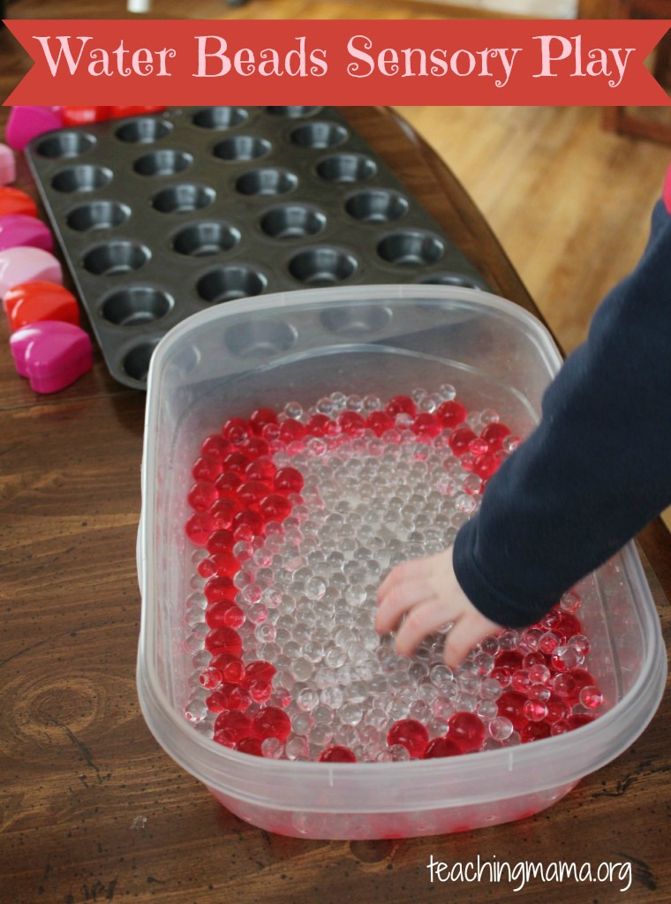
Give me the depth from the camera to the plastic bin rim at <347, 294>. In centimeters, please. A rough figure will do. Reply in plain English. The plastic bin rim at <347, 294> sits 88 cm from the camera.
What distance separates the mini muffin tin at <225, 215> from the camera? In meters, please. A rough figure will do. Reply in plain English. The mini muffin tin at <225, 215> appears at a camera distance of 1.03 m.
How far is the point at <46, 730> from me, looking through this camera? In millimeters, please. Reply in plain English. Relative to the camera, the point at <46, 730> sits at a depth of 731 mm.
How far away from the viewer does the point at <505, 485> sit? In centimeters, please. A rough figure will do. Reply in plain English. The point at <505, 485> lies at roughly 68 cm from the camera.
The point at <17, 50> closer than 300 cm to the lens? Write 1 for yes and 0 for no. 1
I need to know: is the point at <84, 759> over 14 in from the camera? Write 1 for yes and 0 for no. 1
